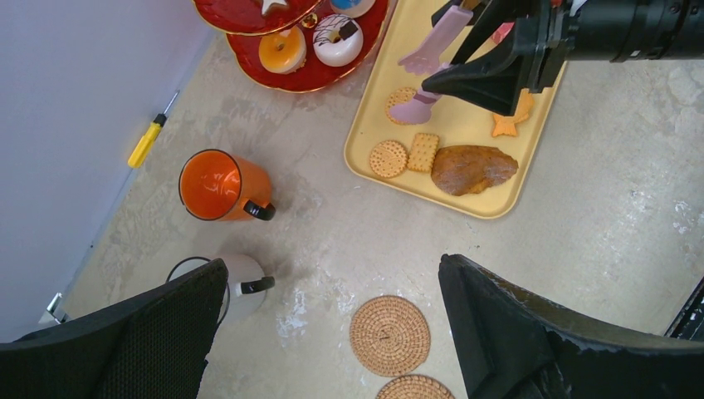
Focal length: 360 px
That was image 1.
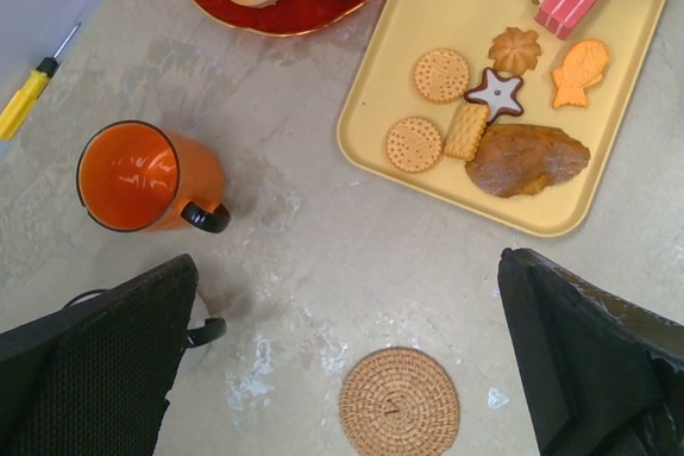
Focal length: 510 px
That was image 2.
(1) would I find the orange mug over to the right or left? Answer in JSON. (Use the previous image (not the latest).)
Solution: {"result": "left"}
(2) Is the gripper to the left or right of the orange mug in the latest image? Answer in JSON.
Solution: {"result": "right"}
